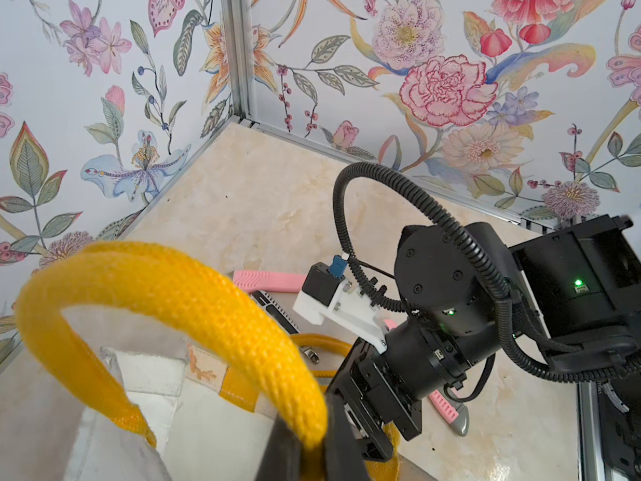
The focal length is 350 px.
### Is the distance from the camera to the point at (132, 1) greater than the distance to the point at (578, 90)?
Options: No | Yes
No

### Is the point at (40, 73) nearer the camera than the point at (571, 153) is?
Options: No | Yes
Yes

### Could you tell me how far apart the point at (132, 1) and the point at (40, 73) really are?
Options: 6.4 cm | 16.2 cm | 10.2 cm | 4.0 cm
16.2 cm

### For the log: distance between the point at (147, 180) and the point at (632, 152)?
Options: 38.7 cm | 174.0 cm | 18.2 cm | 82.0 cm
82.0 cm

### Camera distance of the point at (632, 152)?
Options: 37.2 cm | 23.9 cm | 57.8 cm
57.8 cm

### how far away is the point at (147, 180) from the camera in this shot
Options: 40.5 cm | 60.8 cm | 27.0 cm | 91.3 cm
60.8 cm

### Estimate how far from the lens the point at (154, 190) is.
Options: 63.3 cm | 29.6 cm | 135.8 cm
63.3 cm

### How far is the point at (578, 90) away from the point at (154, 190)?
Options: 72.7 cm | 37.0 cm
72.7 cm

